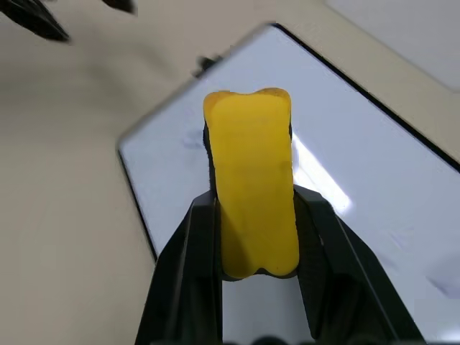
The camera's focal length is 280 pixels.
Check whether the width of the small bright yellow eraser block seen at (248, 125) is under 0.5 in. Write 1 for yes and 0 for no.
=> 0
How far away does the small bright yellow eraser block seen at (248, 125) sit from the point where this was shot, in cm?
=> 9 cm, roughly.
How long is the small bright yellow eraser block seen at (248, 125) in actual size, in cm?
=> Around 5 cm, longest side.
